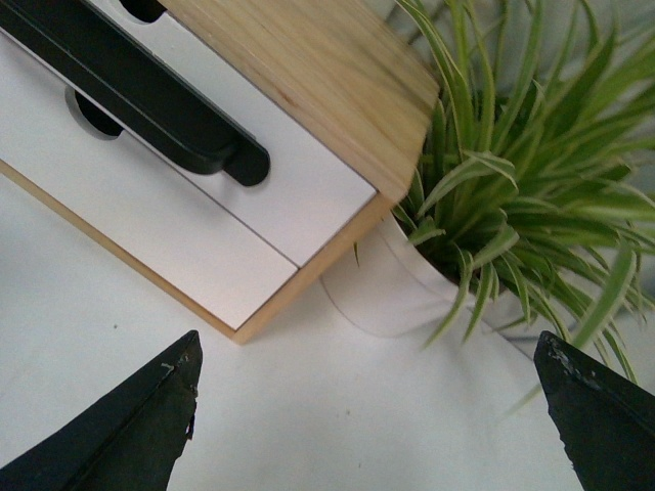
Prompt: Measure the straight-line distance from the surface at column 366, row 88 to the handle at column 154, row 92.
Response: The Euclidean distance from the surface at column 366, row 88 to the handle at column 154, row 92 measures 13.5 cm.

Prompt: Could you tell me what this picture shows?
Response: A wooden box-like unit with white front panels and a black bar-shaped handle sits beside a leafy green plant in a white pot, with two dark gripper fingers at the bottom of the view.

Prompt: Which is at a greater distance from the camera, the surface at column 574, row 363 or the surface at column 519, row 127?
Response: Between the surface at column 574, row 363 and the surface at column 519, row 127, the one lying at greater depth is the surface at column 519, row 127.

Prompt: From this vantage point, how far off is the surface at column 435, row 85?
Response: The depth at the surface at column 435, row 85 is 38.2 cm.

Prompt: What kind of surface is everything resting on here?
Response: A plain white surface

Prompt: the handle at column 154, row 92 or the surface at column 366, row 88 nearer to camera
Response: Between the handle at column 154, row 92 and the surface at column 366, row 88, the lens is nearest to the handle at column 154, row 92.

